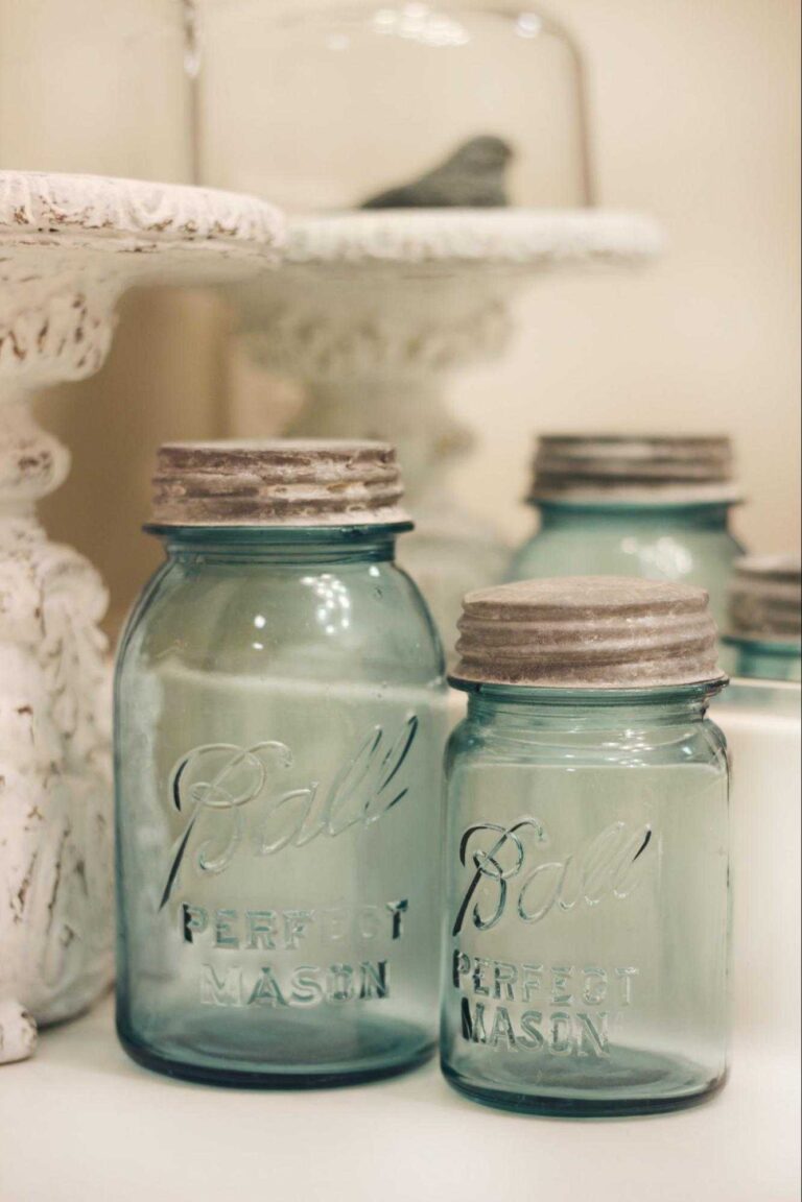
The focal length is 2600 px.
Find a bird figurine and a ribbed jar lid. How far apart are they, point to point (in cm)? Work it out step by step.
Bird figurine: at (457, 181), depth ≈ 96.8 cm
Ribbed jar lid: at (587, 633), depth ≈ 76.2 cm
Offset across the image ≈ 16.9 cm
Depth offset = 96.8 − 76.2 = 20.6 cm
Total distance = √(offset across the image² + depth offset²) = √(16.9² + 20.6²) = 26.6 cm
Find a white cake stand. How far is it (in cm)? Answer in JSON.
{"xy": [418, 335], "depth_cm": 102.4}
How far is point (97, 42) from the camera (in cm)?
80.2
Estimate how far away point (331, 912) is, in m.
0.820
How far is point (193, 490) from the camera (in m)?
0.807
